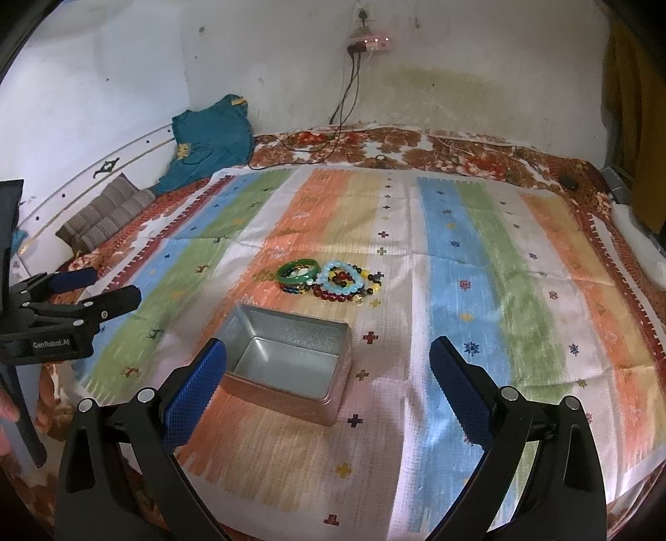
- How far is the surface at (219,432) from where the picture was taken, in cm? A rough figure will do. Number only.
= 22
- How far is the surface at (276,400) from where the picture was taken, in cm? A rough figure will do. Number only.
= 22
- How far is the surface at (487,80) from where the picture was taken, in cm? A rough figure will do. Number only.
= 65
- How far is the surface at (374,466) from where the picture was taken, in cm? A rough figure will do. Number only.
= 19
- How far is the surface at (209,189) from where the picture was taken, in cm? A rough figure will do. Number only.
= 77
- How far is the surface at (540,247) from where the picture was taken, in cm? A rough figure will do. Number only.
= 43
